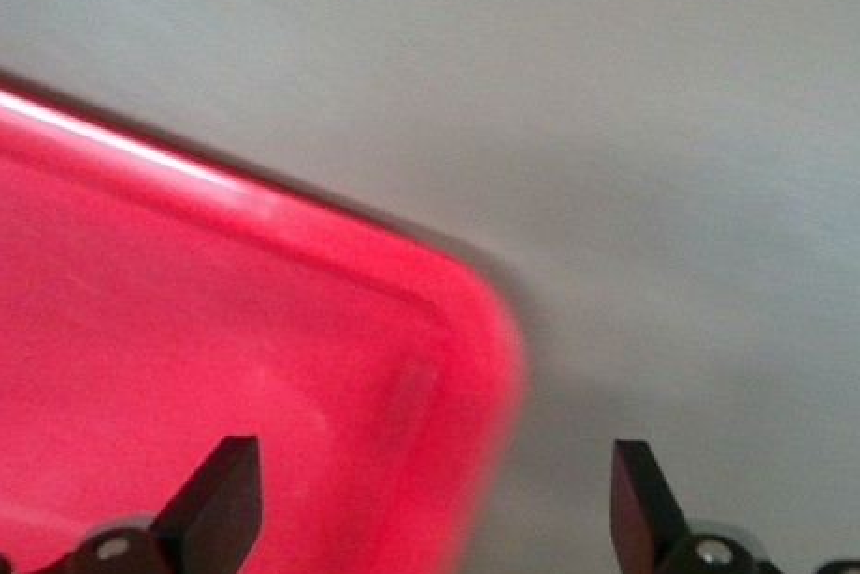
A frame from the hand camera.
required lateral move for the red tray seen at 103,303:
Left
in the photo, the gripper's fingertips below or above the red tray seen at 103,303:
Below
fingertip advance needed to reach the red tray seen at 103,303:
2.6 inches
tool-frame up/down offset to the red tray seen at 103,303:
Up: 1.2 inches
